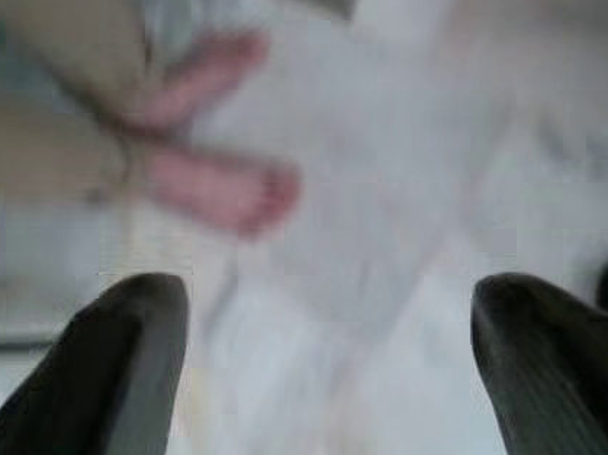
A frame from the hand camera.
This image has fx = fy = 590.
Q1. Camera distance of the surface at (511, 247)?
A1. It's about 62.7 cm away.

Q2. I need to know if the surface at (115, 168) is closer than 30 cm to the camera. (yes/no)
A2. no

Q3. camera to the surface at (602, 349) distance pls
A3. The depth is 7.1 cm.

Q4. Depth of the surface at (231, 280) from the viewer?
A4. The surface at (231, 280) sits about 72.6 cm away.

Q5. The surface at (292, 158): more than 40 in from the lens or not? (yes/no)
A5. no

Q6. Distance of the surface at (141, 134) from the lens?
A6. It's about 71.9 cm away.

